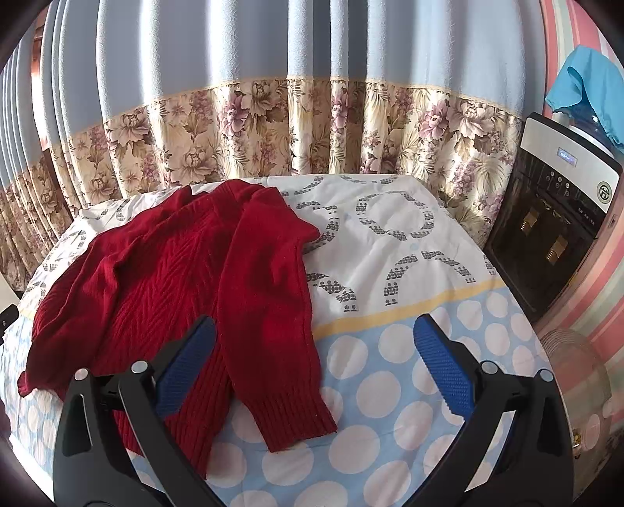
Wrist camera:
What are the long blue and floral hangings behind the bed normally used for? Covering a window and blocking light
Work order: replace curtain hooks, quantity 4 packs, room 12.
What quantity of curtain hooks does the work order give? 4 packs
Let me check the distance from the spot at (296, 421) to the sweater at (164, 281). [cm] Return JSON. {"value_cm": 24.7}
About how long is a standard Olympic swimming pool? An Olympic swimming pool is 50 metres long.
Could you check which is nearer to the camera, the surface at (166, 90) or the surface at (128, 181)? Return JSON. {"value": "surface at (166, 90)"}
Is the sweater at (164, 281) at less than 40 centimetres from the camera? Return JSON. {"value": true}
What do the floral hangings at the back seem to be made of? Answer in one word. Fabric
Compared with the surface at (400, 61), is the spot at (296, 421) closer to the camera? Return JSON. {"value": true}
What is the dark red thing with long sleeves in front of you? It is a knitted sweater.
